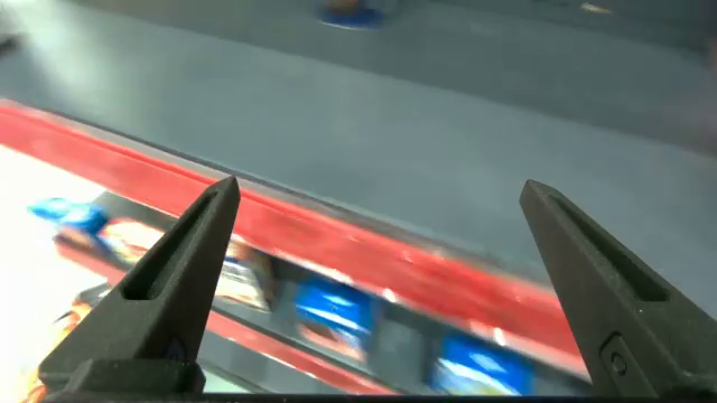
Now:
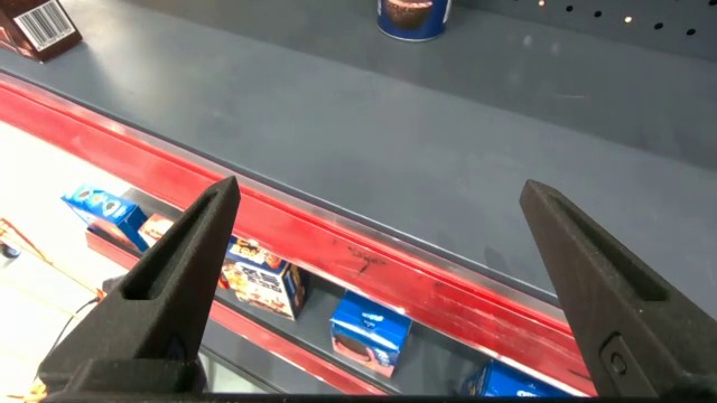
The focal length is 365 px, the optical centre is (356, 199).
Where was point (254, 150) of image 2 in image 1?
[203, 141]
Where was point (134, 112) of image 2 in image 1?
[82, 110]
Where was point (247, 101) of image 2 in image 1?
[195, 94]
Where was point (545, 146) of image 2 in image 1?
[483, 123]
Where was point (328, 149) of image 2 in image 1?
[275, 136]
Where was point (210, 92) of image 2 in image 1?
[158, 87]
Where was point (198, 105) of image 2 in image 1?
[147, 101]
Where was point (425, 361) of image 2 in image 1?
[398, 343]
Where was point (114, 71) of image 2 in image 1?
[60, 71]
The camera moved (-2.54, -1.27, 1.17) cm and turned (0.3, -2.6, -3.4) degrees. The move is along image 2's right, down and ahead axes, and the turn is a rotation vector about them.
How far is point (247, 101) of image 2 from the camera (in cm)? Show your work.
Match in image 1: (195, 94)
Lens distortion: small
Corrected for the turn = (195, 94) rotated by (-0.3, 2.6, 3.4) degrees = (221, 89)
Parallax in x = 221 - 247 = -26 px
Pixels from centre = 221 - 356 = -135 px
Depth = (focal length * move right - pixels from centre * move ahead) / parallax = (365 * (-2.54) - (-135) * 1.17) / (-26) = (-927.1 - (-157.95)) / (-26) = -769.15 / (-26) = 29.6 cm
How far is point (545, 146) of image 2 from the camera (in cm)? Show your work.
Match in image 1: (483, 123)
Lens distortion: small
Corrected for the turn = (483, 123) rotated by (-0.3, 2.6, 3.4) degrees = (506, 132)
Parallax in x = 506 - 545 = -39 px
Pixels from centre = 506 - 356 = 150 px
Depth = (focal length * move right - pixels from centre * move ahead) / parallax = (365 * (-2.54) - 150 * 1.17) / (-39) = (-927.1 - 175.5) / (-39) = -1102.6 / (-39) = 28.3 cm
